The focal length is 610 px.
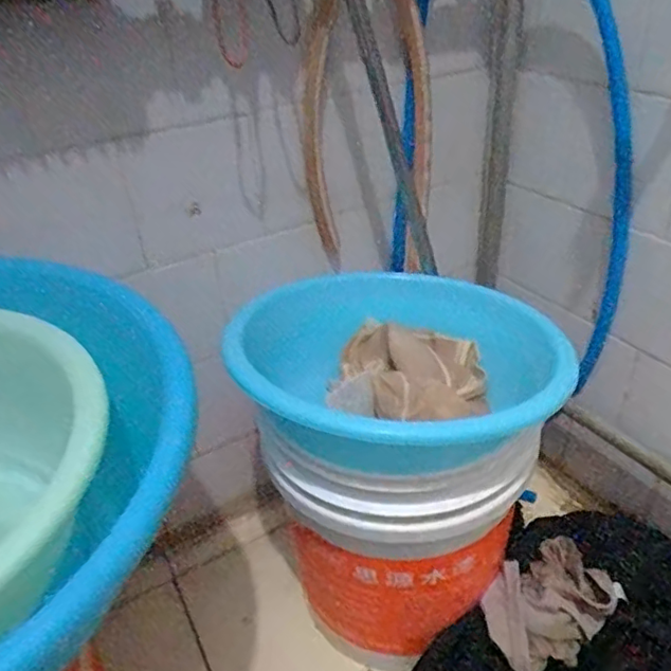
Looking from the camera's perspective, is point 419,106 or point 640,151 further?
point 419,106

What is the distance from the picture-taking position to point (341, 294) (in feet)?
2.405

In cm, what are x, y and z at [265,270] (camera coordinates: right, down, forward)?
(-9.0, -8.3, 78.3)

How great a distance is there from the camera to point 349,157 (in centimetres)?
77.0

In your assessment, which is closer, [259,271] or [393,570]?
[393,570]

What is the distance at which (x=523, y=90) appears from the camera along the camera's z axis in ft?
2.521

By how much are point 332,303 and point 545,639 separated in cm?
43.9

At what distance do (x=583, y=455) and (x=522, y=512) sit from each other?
0.413ft

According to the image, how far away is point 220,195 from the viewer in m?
0.695

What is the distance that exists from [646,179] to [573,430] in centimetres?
40.1

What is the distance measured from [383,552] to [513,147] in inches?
21.65

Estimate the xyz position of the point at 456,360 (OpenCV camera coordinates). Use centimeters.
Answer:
(14.3, 2.9, 72.0)

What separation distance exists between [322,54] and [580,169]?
0.350 meters

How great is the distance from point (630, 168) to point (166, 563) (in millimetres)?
785

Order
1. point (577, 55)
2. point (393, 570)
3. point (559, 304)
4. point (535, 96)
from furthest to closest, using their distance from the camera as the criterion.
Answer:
point (559, 304) → point (535, 96) → point (577, 55) → point (393, 570)

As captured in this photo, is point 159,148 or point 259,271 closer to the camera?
point 159,148

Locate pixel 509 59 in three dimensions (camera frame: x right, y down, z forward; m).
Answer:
(0.215, -0.341, 0.757)

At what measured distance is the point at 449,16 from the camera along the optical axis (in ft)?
2.418

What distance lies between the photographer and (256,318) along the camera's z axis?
67.1 centimetres

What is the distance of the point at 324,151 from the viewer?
2.456 feet

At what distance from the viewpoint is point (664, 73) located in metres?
0.601

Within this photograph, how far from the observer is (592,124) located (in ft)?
2.384

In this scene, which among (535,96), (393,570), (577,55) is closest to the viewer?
(393,570)
